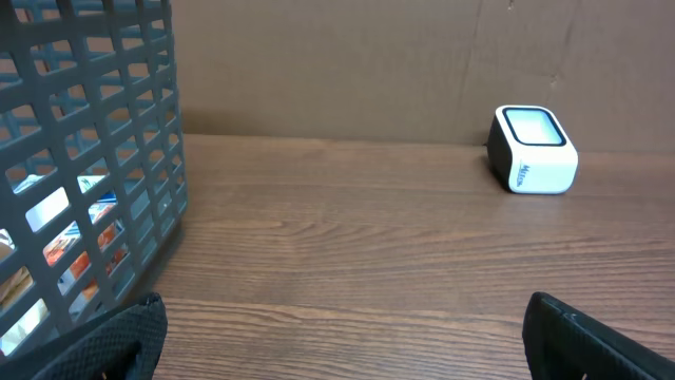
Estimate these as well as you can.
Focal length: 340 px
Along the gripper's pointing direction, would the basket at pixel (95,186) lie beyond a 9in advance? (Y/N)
N
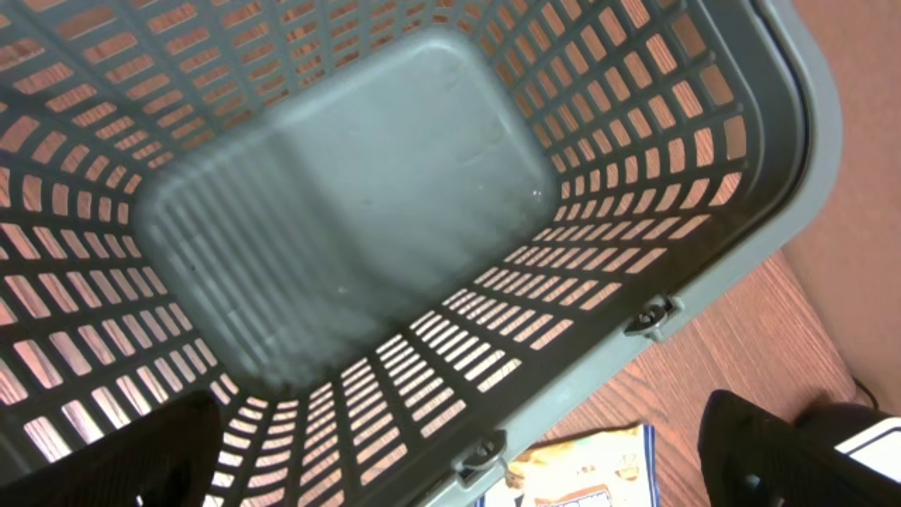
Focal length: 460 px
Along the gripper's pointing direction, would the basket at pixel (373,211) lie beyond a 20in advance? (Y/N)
N
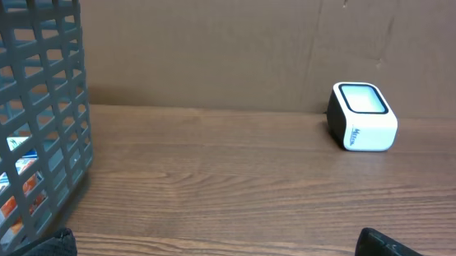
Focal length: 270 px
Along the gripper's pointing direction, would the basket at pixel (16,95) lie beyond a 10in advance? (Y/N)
N
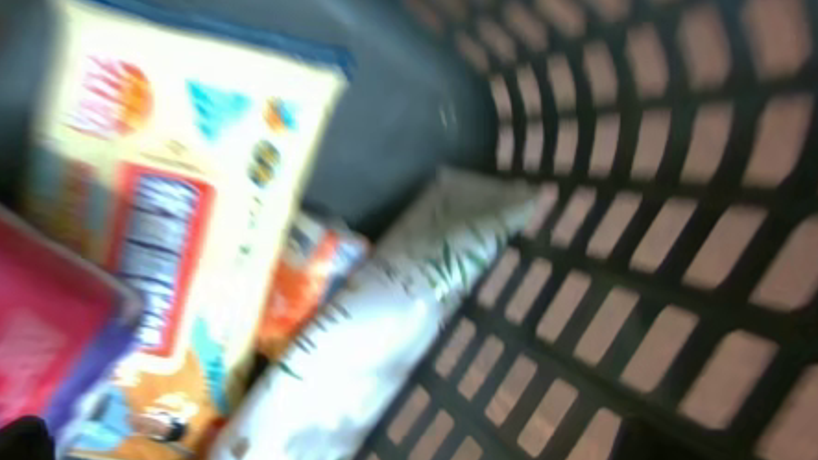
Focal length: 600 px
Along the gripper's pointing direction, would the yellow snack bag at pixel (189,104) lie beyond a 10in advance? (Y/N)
N
